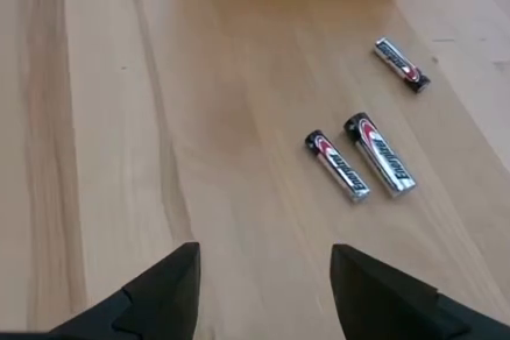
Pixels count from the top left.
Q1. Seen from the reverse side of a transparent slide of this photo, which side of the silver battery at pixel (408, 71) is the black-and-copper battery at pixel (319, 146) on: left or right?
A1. Right

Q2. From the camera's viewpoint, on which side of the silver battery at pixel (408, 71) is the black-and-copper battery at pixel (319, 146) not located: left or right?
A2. Right

